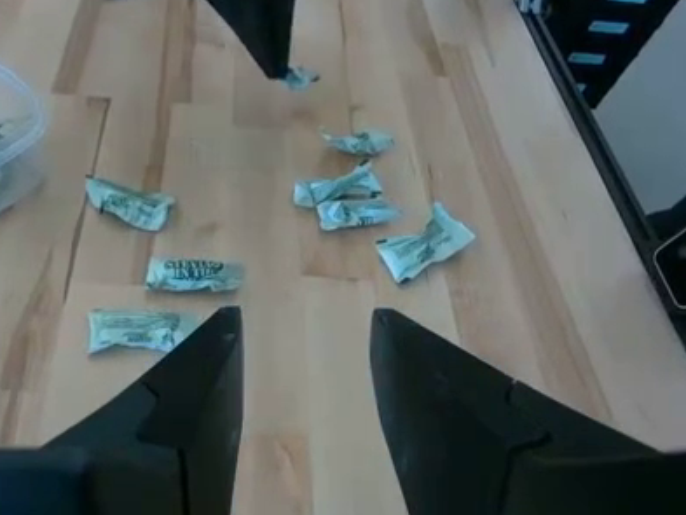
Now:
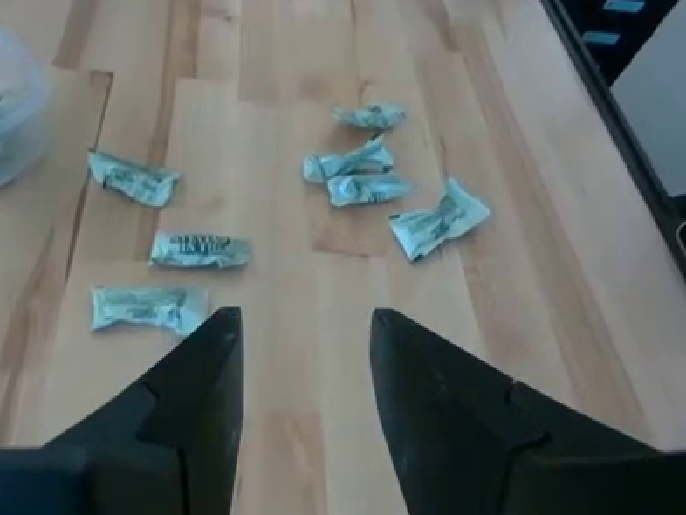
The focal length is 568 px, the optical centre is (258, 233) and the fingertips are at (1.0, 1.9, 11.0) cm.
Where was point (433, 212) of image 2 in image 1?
[420, 236]
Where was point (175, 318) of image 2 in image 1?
[169, 342]
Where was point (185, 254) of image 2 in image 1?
[179, 279]
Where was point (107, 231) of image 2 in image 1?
[103, 255]
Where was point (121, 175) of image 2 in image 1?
[117, 201]
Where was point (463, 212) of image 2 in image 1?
[448, 236]
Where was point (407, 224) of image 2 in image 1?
[394, 248]
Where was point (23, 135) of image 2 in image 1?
[23, 162]
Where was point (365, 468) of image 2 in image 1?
[354, 484]
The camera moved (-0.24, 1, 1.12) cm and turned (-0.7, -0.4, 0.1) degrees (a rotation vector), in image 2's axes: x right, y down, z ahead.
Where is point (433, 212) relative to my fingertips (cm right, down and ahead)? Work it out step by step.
Same point in image 1: (420, 236)
Lens distortion: small
With the camera's turn undone = (420, 236) rotated by (0.7, 0.4, -0.1) degrees = (424, 229)
Shift in y = 229 - 212 = 17 px
Pixels from centre = 229 - 233 = -4 px
Depth = (focal length × move down - pixels from centre × move ahead) / shift = (568 × 1 - (-4) × 1.12) / 17 = (568 - (-4.48)) / 17 = 572.48 / 17 = 33.7 cm
Right of the camera = (x - centre x) × depth / focal length = (433 - 258) × 33.7 / 568 = 10.4 cm
Down from the camera = (y - centre y) × depth / focal length = (212 - 233) × 33.7 / 568 = -1.2 cm
Offset = (right, down, depth) - fingertips = (10.4, -1.2, 33.7) - (1.0, 1.9, 11.0) = (9.4, -3.1, 22.7) cm
Would closing now pinch that exact spot? no
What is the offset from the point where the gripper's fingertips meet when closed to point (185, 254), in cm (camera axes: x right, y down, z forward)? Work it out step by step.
Same point in image 1: (179, 279)
Lens distortion: small
With the camera's turn undone = (179, 279) rotated by (0.7, 0.4, -0.1) degrees = (183, 272)
Shift in y = 272 - 254 = 18 px
Pixels from centre = 272 - 233 = 39 px
Depth = (focal length × move down - pixels from centre × move ahead) / shift = (568 × 1 - 39 × 1.12) / 18 = (568 - 43.68) / 18 = 524.32 / 18 = 29.1 cm
Right of the camera = (x - centre x) × depth / focal length = (185 - 258) × 29.1 / 568 = -3.7 cm
Down from the camera = (y - centre y) × depth / focal length = (254 - 233) × 29.1 / 568 = 1.1 cm
Offset = (right, down, depth) - fingertips = (-3.7, 1.1, 29.1) - (1.0, 1.9, 11.0) = (-4.7, -0.8, 18.1) cm
Would closing now pinch that exact spot? no
